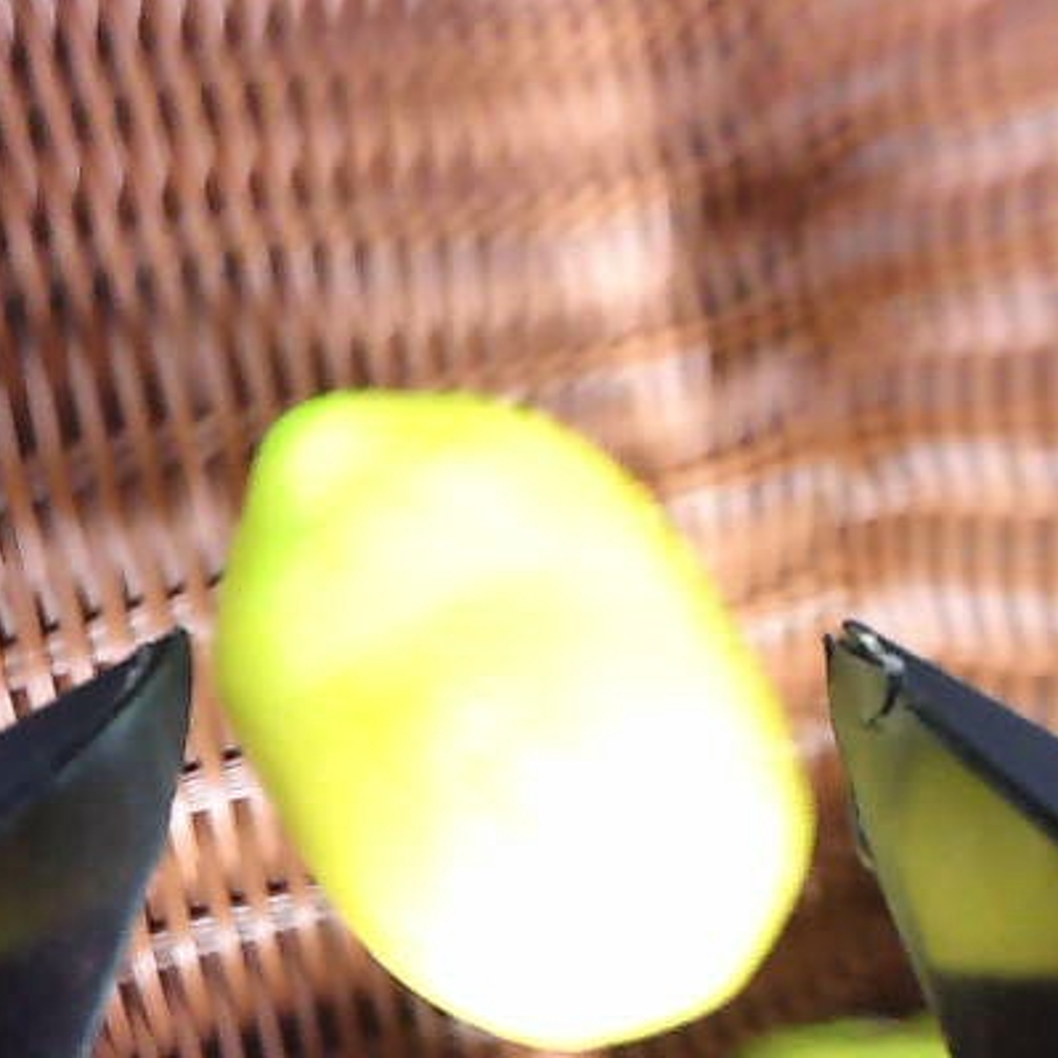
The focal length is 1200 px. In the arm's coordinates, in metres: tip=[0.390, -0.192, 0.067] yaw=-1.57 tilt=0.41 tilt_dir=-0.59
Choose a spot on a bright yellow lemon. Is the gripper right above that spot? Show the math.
Bright yellow lemon: at (510, 714)
Going straight down, the gripper lands at: (515, 666)
Offset right in the picture ≈ -0.003 m
Offset up in the picture ≈ -0.002 m
Picture right, in the arm's axes = (cos(yaw), sin(yaw)) = (cos(-1.57), sin(-1.57)) = (0.001, -1.000)
Picture up, in the arm's axes = (-sin(yaw), cos(yaw)) = (1.000, 0.001)
Move = offset right * picture right + offset up * picture up = -0.003 * (0.001, -1.000) + (-0.002) * (1.000, 0.001) = (-0.002, 0.003) m
New position = tip + move = (0.390, -0.192) + (-0.002, 0.003) = (0.388, -0.189) m
Length of the move = sqrt((-0.002)^2 + 0.003^2) = 0.004 m
Lined up (within 0.02 m)? 0.004 < 0.02, so yes
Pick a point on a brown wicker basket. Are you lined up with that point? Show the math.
Brown wicker basket: at (762, 213)
Going straight down, the gripper lands at: (515, 666)
Offset right in the picture ≈ 0.049 m
Offset up in the picture ≈ 0.057 m
Picture right, in the arm's axes = (cos(yaw), sin(yaw)) = (cos(-1.57), sin(-1.57)) = (0.001, -1.000)
Picture up, in the arm's axes = (-sin(yaw), cos(yaw)) = (1.000, 0.001)
Move = offset right * picture right + offset up * picture up = 0.049 * (0.001, -1.000) + 0.057 * (1.000, 0.001) = (0.057, -0.049) m
New position = tip + move = (0.390, -0.192) + (0.057, -0.049) = (0.447, -0.241) m
Length of the move = sqrt(0.057^2 + (-0.049)^2) = 0.075 m
Lined up (within 0.02 m)? 0.075 >= 0.02, so no
